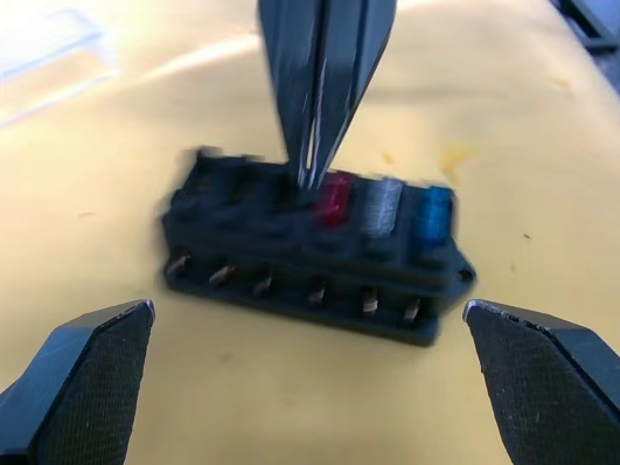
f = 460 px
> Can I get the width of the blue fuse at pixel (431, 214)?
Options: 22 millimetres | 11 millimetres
11 millimetres
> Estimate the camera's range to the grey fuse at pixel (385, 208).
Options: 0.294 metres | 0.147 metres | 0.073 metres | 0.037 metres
0.147 metres
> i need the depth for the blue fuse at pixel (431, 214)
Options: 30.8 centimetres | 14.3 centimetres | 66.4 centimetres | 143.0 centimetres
14.3 centimetres
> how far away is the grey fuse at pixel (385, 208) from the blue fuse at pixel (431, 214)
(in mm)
14 millimetres
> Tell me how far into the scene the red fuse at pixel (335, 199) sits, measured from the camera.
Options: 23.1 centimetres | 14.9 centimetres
14.9 centimetres
